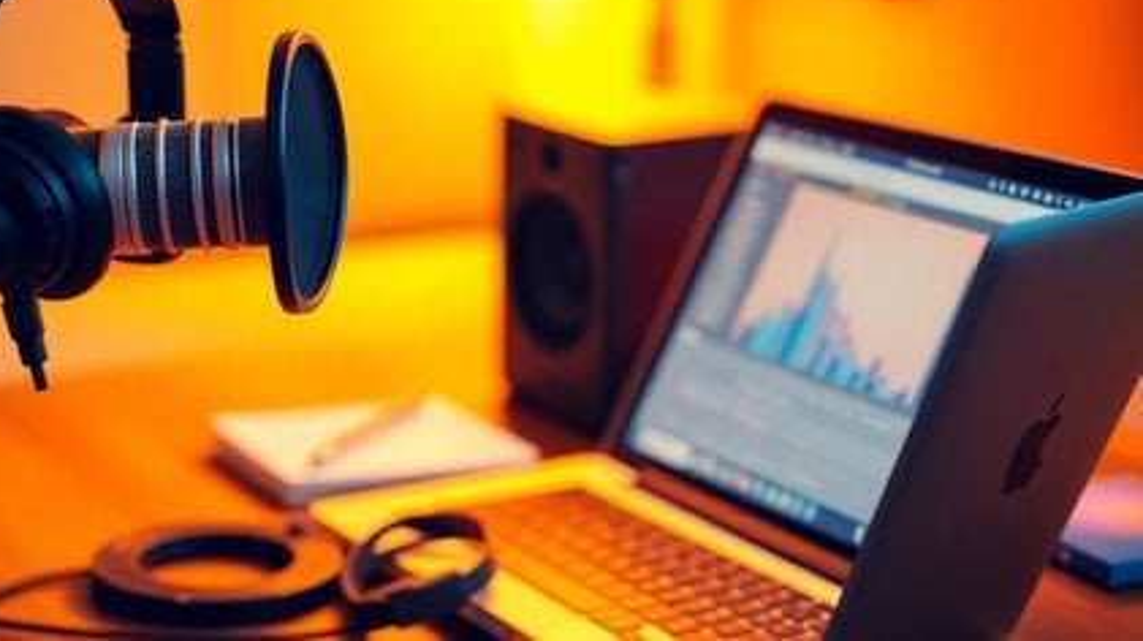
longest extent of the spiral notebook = 0.20 m.
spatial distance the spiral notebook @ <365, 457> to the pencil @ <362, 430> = 0.04 m.
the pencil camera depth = 2.23 m.
